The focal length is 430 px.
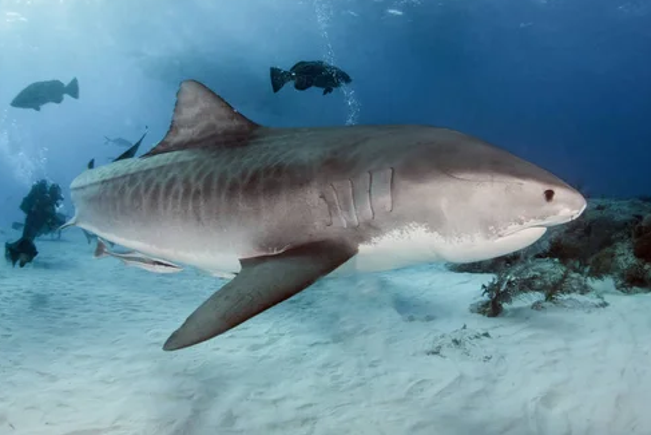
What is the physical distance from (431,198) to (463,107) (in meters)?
65.6

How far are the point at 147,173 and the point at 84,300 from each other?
18.1 feet

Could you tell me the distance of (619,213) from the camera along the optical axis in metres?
7.60

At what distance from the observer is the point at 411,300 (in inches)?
252

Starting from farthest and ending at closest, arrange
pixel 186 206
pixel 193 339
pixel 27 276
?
pixel 27 276 > pixel 186 206 > pixel 193 339

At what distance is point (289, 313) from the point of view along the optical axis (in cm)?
650

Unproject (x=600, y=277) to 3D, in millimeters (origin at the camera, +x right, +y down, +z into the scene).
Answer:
(3899, 852, 5907)

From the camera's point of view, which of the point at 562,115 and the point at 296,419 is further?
the point at 562,115

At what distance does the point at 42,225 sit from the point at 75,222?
32.5 ft

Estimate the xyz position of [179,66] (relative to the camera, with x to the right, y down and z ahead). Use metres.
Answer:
(-13.02, -13.60, 39.49)

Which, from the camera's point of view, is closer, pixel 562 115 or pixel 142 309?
pixel 142 309

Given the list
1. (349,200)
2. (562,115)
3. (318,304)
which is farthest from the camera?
(562,115)

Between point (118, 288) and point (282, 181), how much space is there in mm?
7734

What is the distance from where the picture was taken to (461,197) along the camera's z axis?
2182mm

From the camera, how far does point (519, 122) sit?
228ft

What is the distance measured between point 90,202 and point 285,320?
9.53 ft

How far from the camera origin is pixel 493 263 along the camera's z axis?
7973mm

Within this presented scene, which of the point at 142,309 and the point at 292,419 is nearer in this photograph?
the point at 292,419

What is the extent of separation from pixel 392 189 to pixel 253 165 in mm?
1149

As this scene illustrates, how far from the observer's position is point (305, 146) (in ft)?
9.89

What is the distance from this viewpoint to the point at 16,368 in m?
4.91

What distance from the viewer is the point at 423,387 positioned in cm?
379

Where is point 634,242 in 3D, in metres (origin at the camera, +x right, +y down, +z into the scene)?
(4.36, 0.36, 5.84)
